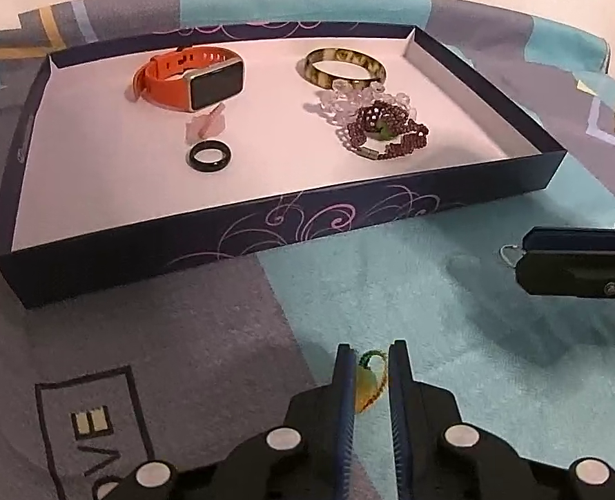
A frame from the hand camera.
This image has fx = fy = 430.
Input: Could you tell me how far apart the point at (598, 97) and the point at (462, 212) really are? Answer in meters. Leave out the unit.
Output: 0.328
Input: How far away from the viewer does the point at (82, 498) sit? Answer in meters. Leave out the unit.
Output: 0.105
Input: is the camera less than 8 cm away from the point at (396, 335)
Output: no
